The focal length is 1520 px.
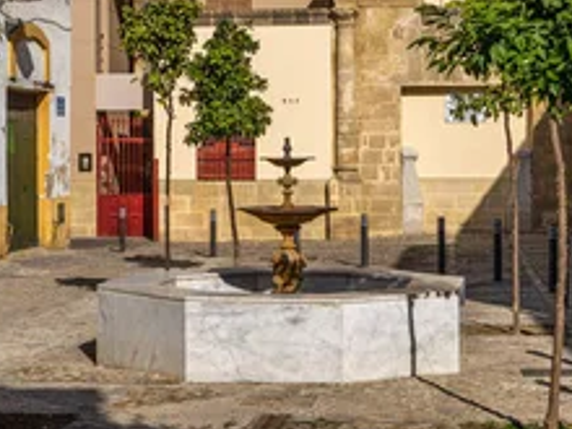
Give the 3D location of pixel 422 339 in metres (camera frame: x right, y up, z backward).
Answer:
(1.04, -0.95, -11.72)

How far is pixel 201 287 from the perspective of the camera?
13.9 m

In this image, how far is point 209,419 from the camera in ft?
32.4

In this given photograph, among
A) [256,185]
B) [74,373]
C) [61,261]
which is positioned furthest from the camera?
[256,185]

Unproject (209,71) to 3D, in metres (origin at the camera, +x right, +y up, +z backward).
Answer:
(-1.15, 2.15, -22.76)

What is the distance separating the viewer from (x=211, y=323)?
1140 cm

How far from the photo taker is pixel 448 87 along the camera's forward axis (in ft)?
102

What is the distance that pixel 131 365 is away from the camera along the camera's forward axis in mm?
12098

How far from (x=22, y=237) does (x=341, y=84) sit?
743 centimetres

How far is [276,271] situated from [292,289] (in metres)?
0.24

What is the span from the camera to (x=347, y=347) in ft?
37.1

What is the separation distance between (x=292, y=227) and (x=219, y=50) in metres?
9.30

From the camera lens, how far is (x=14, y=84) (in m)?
25.7

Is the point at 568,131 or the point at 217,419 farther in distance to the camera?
the point at 568,131

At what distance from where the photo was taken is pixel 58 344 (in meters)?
14.1

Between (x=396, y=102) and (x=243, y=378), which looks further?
(x=396, y=102)

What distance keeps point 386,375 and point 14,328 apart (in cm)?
516

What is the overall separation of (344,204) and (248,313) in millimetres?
19168

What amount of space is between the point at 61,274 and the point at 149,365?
1037 cm

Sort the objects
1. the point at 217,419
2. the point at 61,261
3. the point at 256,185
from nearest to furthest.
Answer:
the point at 217,419
the point at 61,261
the point at 256,185

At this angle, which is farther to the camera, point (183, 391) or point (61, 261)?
point (61, 261)

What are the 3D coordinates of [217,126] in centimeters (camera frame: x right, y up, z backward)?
(-103, 132, -2263)

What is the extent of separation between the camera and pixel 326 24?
30734mm
